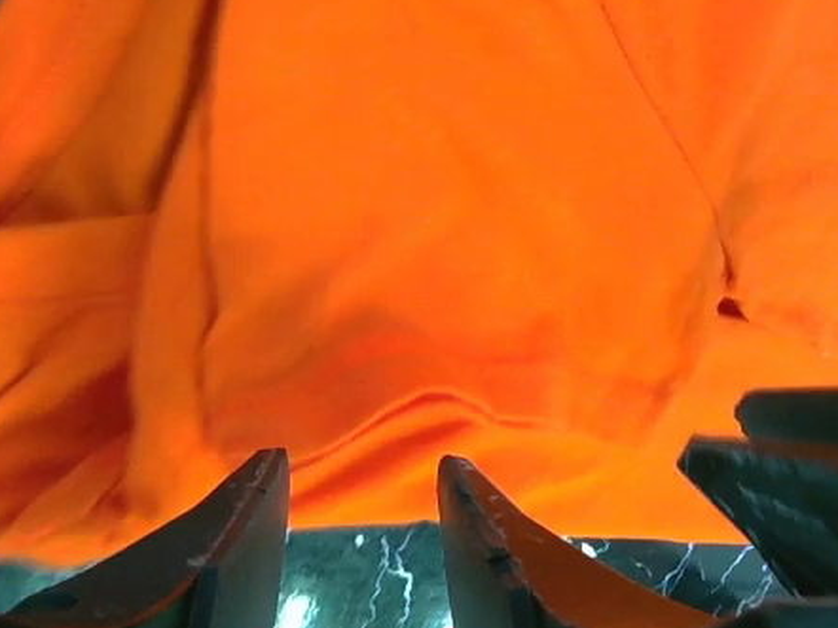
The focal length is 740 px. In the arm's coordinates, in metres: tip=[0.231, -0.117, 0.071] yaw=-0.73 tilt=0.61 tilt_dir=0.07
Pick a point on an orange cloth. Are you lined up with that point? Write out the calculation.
Orange cloth: at (376, 196)
Where the gripper would land if it went straight down: (285, 380)
Gap right in the picture: about 0.027 m
Gap up in the picture: about 0.043 m
Picture right, in the arm's axes = (cos(yaw), sin(yaw)) = (cos(-0.73), sin(-0.73)) = (0.745, -0.667)
Picture up, in the arm's axes = (-sin(yaw), cos(yaw)) = (0.667, 0.745)
Move = gap right * picture right + gap up * picture up = 0.027 * (0.745, -0.667) + 0.043 * (0.667, 0.745) = (0.049, 0.014) m
Goal = tip + move = (0.231, -0.117) + (0.049, 0.014) = (0.280, -0.103) m
Length of the move = sqrt(0.049^2 + 0.014^2) = 0.051 m
Lined up (within 0.02 m)? 0.051 >= 0.02, so no
